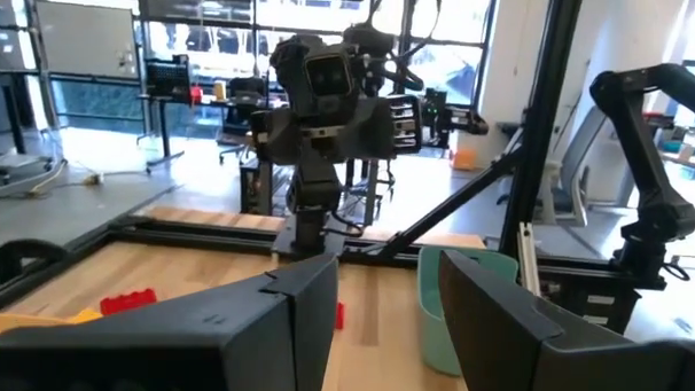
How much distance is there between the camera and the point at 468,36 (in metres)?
4.433

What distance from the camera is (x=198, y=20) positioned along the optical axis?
13.749ft

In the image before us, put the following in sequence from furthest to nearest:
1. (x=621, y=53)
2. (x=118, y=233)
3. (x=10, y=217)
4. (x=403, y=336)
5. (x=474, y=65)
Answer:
1. (x=474, y=65)
2. (x=621, y=53)
3. (x=10, y=217)
4. (x=118, y=233)
5. (x=403, y=336)

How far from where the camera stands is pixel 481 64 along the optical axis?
14.665 ft

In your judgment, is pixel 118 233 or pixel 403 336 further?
pixel 118 233

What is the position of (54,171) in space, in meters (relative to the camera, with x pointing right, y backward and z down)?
(-2.679, -3.409, -0.219)

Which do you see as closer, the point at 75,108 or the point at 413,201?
the point at 413,201

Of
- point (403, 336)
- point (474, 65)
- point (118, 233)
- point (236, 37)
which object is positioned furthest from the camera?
point (474, 65)

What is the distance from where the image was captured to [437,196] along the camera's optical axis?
3530 mm

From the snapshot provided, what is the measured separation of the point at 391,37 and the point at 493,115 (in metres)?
4.491

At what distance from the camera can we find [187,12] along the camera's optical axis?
13.722ft

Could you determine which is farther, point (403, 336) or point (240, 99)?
point (240, 99)

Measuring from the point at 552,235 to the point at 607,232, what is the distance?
59.4cm

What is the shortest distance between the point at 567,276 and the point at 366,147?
50.8 centimetres

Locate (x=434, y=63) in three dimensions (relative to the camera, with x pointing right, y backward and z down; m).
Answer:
(1.074, -4.609, -1.634)

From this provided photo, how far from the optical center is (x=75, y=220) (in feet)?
8.599

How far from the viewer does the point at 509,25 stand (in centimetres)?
420.1

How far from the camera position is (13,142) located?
3560 mm

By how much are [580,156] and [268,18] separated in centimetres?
351.1

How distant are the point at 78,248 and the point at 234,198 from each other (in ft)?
8.866

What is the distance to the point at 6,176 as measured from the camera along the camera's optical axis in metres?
3.162

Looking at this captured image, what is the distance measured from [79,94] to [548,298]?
529.5 centimetres

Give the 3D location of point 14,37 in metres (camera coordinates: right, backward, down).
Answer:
(-2.999, -3.398, -1.424)
